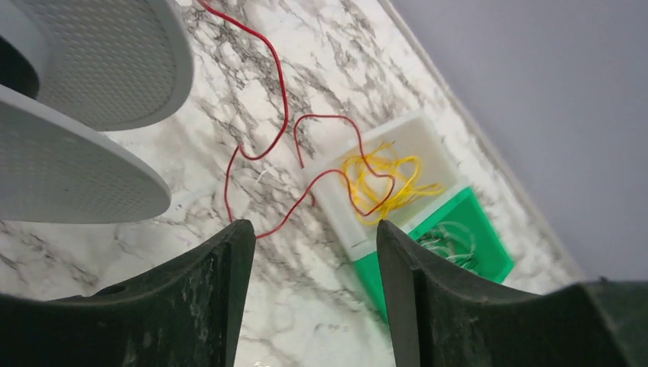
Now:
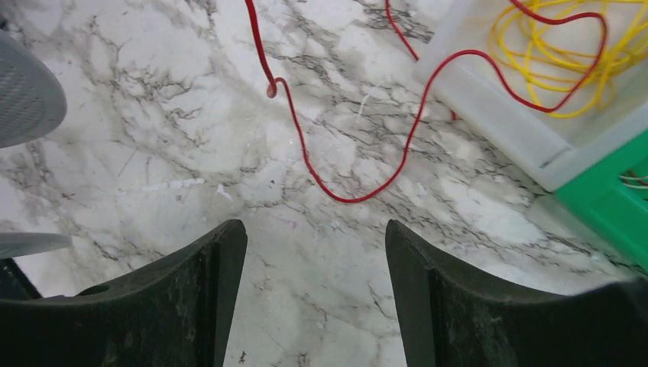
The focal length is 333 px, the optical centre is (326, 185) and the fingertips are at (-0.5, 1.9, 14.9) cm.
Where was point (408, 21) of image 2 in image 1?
[301, 135]
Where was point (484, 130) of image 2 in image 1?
[330, 217]
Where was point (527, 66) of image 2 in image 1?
[355, 190]
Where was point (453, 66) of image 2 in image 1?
[327, 176]
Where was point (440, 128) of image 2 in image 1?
[303, 208]
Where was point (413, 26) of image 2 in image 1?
[304, 140]
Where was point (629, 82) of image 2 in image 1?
[393, 216]
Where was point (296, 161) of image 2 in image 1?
[203, 197]
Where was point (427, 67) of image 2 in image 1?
[313, 170]
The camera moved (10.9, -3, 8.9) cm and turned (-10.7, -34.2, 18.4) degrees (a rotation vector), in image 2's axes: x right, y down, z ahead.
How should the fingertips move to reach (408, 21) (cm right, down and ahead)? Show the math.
Same point in image 1: (301, 135)
Lens distortion: small
With the camera's turn undone = (301, 135) rotated by (10.7, 34.2, -18.4) degrees = (488, 33)
Parallax in x = 488 - 408 = 80 px
Pixels from centre = 488 - 326 = 162 px
Depth = (focal length · move right - pixels from centre · move ahead) / parallax = (333 · 10.9 - 162 · 8.9) / 80 = (3629.7 - 1441.8) / 80 = 2187.9 / 80 = 27.3 cm
Right of the camera ≈ 6.9 cm
Down from the camera ≈ -13.6 cm
From the fingertips = (right, down, depth) - fingertips = (6.9, -13.6, 27.3) - (-0.5, 1.9, 14.9) = (7.4, -15.5, 12.4) cm
Between the fingers? no
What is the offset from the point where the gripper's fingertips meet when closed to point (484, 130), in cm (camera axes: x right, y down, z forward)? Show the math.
Same point in image 1: (330, 217)
Lens distortion: small
With the camera's turn undone = (330, 217) rotated by (10.7, 34.2, -18.4) degrees = (557, 113)
Parallax in x = 557 - 484 = 73 px
Pixels from centre = 557 - 326 = 231 px
Depth = (focal length · move right - pixels from centre · move ahead) / parallax = (333 · 10.9 - 231 · 8.9) / 73 = (3629.7 - 2055.9) / 73 = 1573.8 / 73 = 21.6 cm
Right of the camera ≈ 10.4 cm
Down from the camera ≈ -3.6 cm
From the fingertips = (right, down, depth) - fingertips = (10.4, -3.6, 21.6) - (-0.5, 1.9, 14.9) = (10.9, -5.5, 6.7) cm
Between the fingers? no
